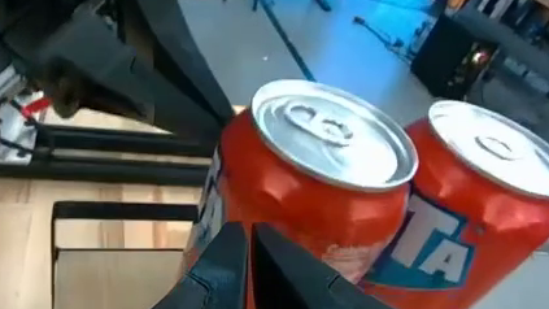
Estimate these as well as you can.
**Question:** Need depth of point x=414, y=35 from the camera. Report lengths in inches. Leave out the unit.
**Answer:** 161

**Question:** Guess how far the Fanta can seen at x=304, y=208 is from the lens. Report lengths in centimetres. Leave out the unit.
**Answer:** 12

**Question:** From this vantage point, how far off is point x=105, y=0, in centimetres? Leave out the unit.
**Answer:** 16

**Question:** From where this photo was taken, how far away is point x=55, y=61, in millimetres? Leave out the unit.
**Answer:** 135

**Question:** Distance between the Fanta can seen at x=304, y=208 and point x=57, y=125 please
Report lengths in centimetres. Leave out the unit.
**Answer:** 43

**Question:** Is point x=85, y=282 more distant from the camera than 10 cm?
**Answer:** Yes

